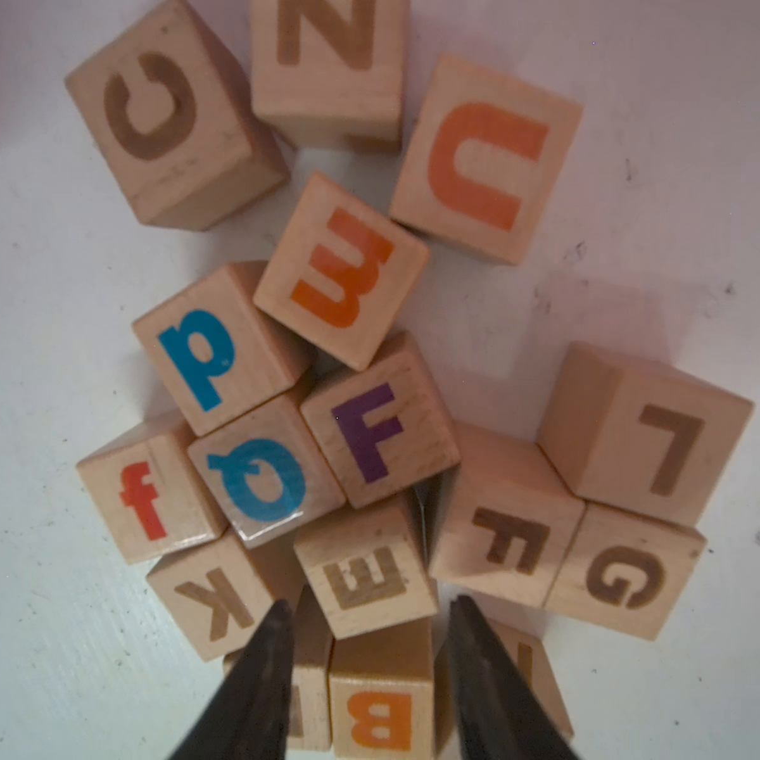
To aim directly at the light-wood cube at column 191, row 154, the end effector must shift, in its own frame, up.
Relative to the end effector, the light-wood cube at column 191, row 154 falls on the left.
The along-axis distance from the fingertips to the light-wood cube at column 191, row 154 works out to 0.036 meters.
